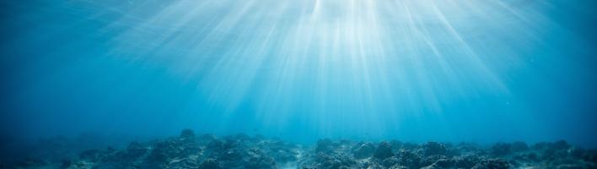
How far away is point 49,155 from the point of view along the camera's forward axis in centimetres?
1711

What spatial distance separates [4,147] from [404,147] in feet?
106

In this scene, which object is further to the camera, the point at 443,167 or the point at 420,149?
the point at 420,149

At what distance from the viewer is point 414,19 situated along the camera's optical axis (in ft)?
78.2

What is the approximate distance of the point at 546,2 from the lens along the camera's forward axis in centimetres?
2122

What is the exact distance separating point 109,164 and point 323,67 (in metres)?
37.7

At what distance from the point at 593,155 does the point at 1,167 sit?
20.5 meters

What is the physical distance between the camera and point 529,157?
1002cm

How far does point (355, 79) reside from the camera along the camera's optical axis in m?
59.4

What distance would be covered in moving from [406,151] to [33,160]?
15739 mm

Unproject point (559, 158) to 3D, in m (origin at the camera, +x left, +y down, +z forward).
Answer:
(-8.45, 2.39, 9.00)

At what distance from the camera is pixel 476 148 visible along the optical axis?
538 inches

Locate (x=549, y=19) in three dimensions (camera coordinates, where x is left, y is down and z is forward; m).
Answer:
(-22.42, -5.77, 24.86)

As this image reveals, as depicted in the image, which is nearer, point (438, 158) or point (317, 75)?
point (438, 158)

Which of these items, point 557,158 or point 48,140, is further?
point 48,140

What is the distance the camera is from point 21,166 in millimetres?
11625

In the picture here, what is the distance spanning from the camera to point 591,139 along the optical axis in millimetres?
78812

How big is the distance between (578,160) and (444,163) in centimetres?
378

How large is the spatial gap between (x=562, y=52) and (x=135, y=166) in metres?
50.2

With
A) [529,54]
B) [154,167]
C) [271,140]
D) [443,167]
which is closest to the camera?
[443,167]

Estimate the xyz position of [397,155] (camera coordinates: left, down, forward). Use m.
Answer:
(-3.49, 2.48, 9.80)

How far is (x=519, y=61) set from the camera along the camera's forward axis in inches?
1650

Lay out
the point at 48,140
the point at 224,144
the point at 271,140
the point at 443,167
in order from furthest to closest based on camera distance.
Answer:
the point at 48,140, the point at 271,140, the point at 224,144, the point at 443,167
